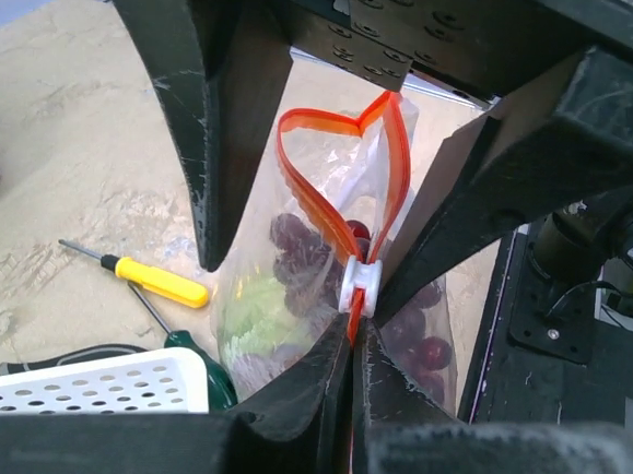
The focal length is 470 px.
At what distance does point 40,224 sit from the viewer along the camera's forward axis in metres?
0.471

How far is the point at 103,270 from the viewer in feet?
1.435

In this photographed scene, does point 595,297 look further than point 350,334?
Yes

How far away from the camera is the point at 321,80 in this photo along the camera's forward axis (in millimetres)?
628

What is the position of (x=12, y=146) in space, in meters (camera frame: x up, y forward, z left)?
(0.094, 0.540, 0.315)

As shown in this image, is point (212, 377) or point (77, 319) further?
point (77, 319)

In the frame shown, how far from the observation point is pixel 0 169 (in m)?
0.517

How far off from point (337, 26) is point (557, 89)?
0.064m

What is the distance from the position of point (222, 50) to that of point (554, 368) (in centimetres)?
36.9

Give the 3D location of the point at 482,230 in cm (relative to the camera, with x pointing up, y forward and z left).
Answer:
(0.1, 10.7, -3.9)

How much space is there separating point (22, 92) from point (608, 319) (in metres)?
0.681

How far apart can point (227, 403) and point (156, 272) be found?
13.3cm

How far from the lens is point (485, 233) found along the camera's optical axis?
107 millimetres

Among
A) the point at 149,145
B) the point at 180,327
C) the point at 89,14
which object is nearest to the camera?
the point at 180,327

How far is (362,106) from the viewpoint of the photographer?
1.947 ft

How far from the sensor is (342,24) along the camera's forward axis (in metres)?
0.116

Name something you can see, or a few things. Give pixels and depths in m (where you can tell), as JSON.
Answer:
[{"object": "green-handled screwdriver", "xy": [209, 372]}, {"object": "yellow-handled screwdriver", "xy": [151, 281], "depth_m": 0.412}, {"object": "zipper", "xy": [318, 197]}, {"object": "white slider", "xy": [361, 285], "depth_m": 0.151}, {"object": "pale green cabbage", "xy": [256, 312]}]

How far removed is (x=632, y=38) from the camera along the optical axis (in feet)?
0.199
